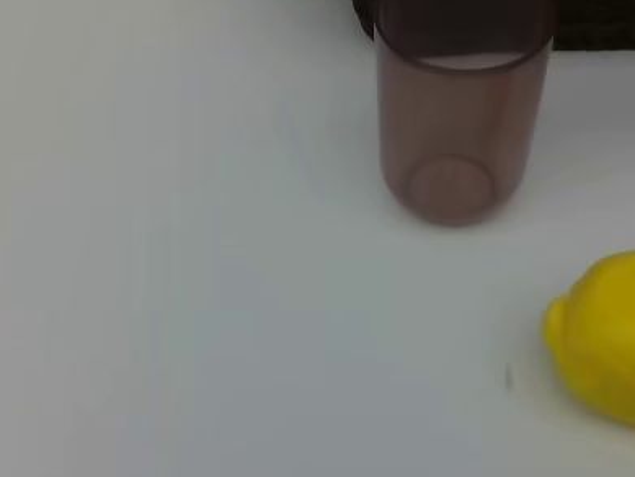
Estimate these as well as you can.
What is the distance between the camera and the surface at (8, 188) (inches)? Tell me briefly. Approximately 17.6 inches.
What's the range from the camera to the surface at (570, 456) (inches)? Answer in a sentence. Its depth is about 14.3 inches.
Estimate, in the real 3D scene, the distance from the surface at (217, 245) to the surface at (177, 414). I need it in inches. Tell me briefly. Best guess: 3.2 inches.
